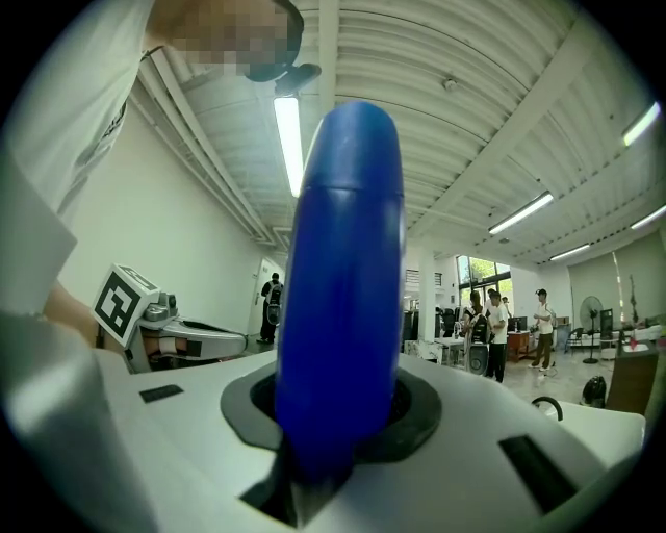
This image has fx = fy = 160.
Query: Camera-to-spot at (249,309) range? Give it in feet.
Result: About 10.9 feet.
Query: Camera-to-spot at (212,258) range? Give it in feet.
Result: About 6.9 feet.
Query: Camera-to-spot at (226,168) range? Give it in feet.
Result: About 5.7 feet.
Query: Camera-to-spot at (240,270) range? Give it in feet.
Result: About 9.6 feet.
